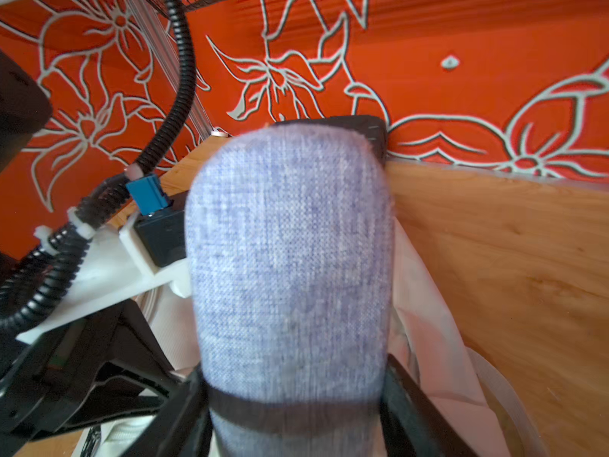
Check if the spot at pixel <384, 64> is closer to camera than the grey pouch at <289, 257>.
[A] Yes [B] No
[B] No
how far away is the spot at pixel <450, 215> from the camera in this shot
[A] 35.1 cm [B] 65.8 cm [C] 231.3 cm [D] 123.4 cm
[A] 35.1 cm
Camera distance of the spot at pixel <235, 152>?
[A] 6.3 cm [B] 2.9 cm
[A] 6.3 cm
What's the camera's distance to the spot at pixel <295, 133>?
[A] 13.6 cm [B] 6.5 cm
[B] 6.5 cm
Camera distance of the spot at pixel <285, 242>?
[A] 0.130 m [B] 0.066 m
[B] 0.066 m
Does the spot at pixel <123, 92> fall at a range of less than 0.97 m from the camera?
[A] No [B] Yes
[B] Yes
